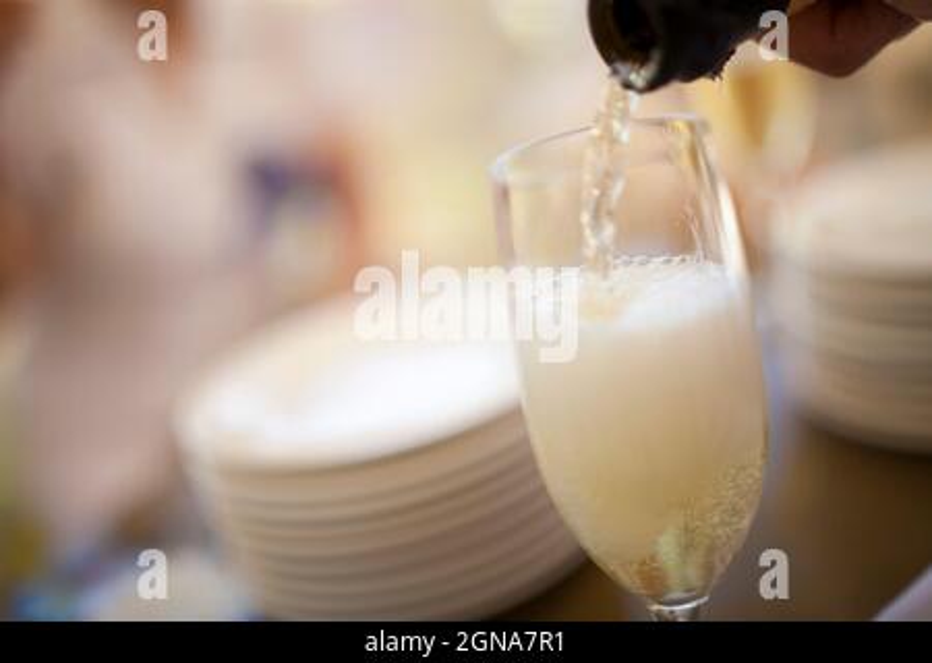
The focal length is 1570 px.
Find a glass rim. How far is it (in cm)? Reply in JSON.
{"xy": [570, 133], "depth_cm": 37.8}
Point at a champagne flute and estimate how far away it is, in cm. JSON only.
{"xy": [645, 361], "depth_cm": 36.9}
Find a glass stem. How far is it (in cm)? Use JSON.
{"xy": [676, 612], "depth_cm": 39.3}
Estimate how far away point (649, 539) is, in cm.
38.2
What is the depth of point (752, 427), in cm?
38.4
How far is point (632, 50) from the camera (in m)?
0.341
